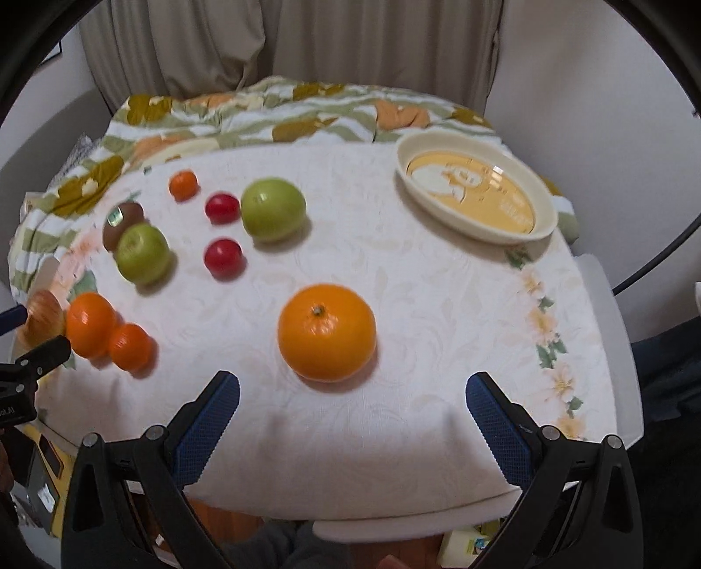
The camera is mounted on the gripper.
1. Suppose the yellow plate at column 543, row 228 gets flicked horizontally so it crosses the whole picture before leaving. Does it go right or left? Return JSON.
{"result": "left"}
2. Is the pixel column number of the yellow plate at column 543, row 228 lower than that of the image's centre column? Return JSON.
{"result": "no"}
